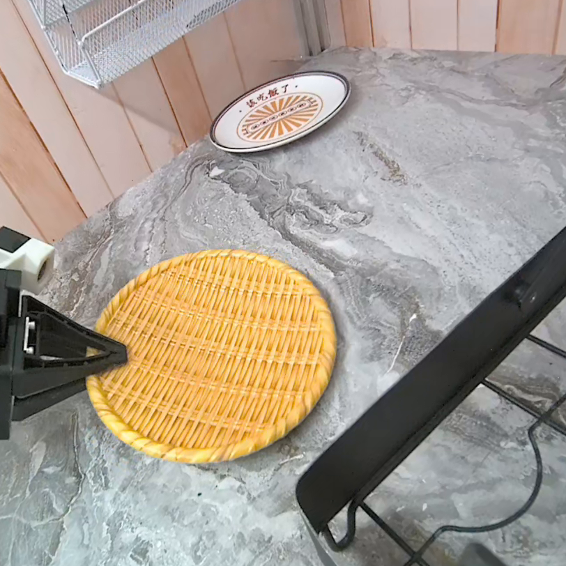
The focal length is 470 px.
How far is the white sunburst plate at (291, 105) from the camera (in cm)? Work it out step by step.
Real size ≈ 18.1 cm
Edges: (212, 141), (348, 82)
Apparent size = √((348 − 212)² + (141 − 82)²) = 148 px
Distance from the camera = focal length × real size / apparent size = 470 × 18.1 / 148 = 57.5 cm
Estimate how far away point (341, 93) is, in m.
0.563
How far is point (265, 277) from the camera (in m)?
0.388
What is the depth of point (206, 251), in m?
0.461
